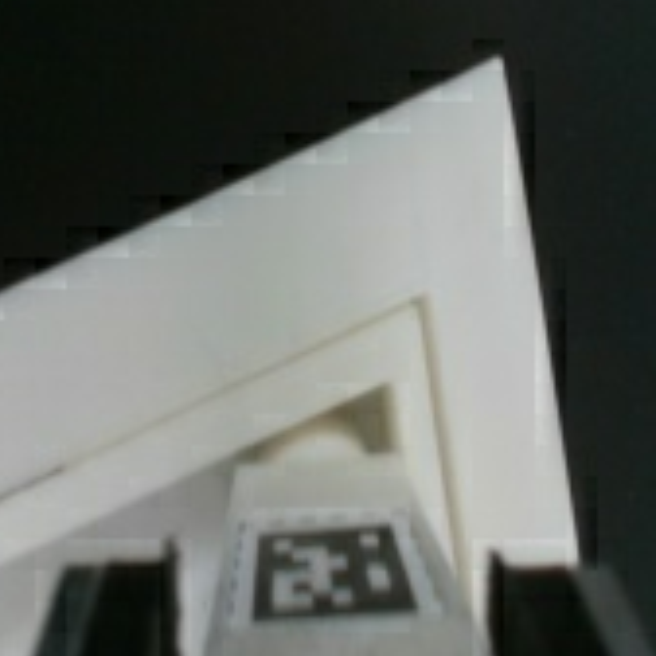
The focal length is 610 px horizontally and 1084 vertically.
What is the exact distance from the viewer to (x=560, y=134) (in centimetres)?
14.5

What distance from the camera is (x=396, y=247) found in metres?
0.116

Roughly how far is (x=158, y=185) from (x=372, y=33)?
53 mm

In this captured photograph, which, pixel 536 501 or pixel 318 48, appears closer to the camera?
pixel 536 501

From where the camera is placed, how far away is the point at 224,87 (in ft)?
0.457

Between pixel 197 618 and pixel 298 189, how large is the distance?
0.206 ft

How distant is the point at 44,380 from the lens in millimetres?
113

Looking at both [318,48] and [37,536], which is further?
[318,48]

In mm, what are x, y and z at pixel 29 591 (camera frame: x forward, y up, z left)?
(139, -34, 68)

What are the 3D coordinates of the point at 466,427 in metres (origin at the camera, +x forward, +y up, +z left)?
(0.118, -0.010, -0.026)

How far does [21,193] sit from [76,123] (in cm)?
1.5

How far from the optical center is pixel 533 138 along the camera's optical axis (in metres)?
0.145

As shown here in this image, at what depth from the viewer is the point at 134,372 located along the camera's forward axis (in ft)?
0.373

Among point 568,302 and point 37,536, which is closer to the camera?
point 37,536

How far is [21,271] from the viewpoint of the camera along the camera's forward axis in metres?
0.138

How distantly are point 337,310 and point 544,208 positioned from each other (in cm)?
5.9

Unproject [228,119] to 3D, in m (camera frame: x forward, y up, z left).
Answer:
(0.140, 0.027, 0.023)

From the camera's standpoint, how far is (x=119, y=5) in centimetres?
13.7

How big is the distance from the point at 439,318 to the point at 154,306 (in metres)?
0.053

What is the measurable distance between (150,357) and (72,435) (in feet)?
0.055

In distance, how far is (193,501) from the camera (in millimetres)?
141
